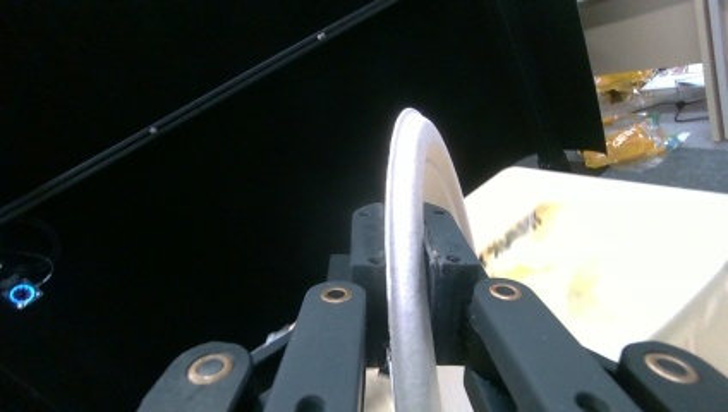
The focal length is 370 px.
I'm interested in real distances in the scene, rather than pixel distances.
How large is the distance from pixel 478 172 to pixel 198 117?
1.121m

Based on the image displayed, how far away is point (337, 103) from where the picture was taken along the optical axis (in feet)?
4.386

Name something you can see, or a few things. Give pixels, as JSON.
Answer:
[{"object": "bin", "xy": [600, 258]}, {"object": "plate", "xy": [414, 239]}]

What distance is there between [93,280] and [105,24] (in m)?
0.773

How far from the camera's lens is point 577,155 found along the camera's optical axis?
1.762m

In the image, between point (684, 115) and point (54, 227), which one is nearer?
point (54, 227)

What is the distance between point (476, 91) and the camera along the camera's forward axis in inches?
60.64

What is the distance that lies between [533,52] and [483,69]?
0.195 meters

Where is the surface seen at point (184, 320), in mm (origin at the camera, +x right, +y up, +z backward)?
(-628, -402, -1306)

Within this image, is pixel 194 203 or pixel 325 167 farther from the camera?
pixel 325 167

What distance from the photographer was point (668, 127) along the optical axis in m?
1.750

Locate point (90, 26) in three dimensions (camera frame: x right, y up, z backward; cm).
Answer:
(-76.0, 49.9, -103.0)

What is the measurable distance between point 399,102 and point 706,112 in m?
1.468

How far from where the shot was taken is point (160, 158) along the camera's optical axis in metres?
1.173

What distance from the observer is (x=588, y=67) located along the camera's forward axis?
1.364 m

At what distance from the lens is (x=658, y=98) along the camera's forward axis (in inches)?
77.06

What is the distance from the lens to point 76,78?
1044 mm

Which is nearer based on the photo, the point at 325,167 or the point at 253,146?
the point at 253,146
